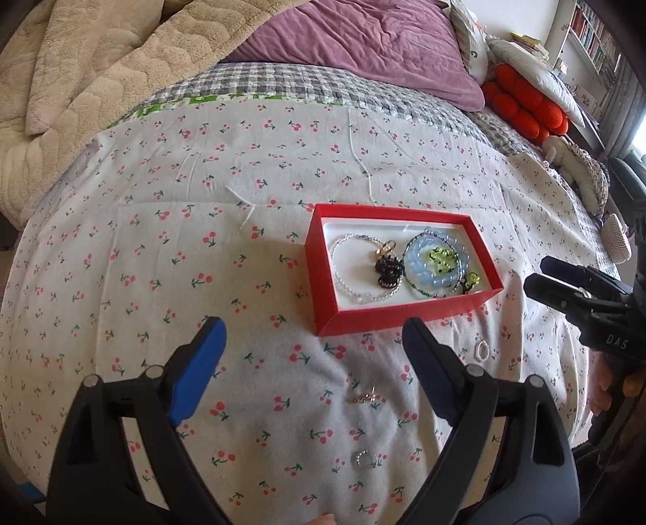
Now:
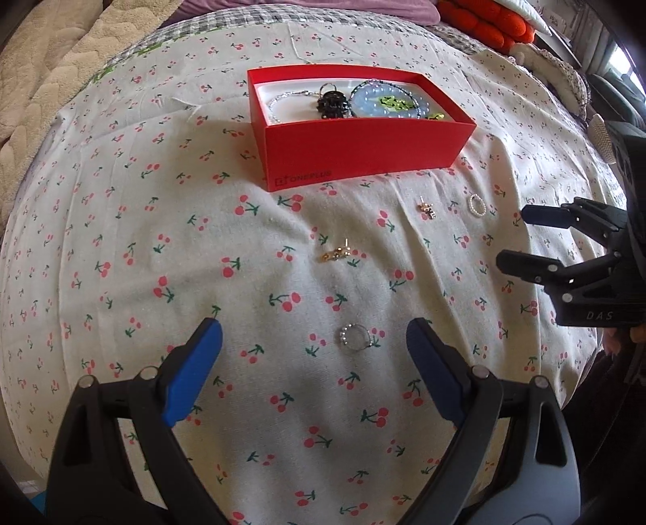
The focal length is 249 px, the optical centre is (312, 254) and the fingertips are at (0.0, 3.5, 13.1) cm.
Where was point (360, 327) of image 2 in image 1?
[370, 453]
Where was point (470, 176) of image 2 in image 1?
[484, 321]
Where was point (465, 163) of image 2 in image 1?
[483, 308]
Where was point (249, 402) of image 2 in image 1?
[287, 499]
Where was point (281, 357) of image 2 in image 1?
[314, 474]
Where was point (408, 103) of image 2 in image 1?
[452, 254]
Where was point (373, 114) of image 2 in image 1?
[421, 280]
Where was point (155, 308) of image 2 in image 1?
[209, 422]
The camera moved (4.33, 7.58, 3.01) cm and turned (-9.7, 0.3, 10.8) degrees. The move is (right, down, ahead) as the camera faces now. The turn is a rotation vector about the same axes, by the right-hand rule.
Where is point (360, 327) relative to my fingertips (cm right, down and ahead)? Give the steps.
In image 1: (370, 453)
Lens distortion: too large to triangulate
Depth ≈ 13.9 cm
Right of the camera ≈ 2.8 cm
Down from the camera ≈ 4.2 cm
From the fingertips = (right, down, depth) - fingertips = (2.8, 4.2, 13.9) - (0.0, 3.5, 13.1) = (2.8, 0.7, 0.8) cm
Would closing now pinch that exact spot? maybe
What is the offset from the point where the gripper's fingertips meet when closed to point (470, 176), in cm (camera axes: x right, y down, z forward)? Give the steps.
In image 1: (484, 321)
Lens distortion: too large to triangulate
Depth ≈ 19.8 cm
Right of the camera ≈ 15.3 cm
Down from the camera ≈ -7.6 cm
From the fingertips = (right, down, depth) - fingertips = (15.3, -7.6, 19.8) - (0.0, 3.5, 13.1) = (15.3, -11.1, 6.7) cm
Would closing now pinch that exact spot? no
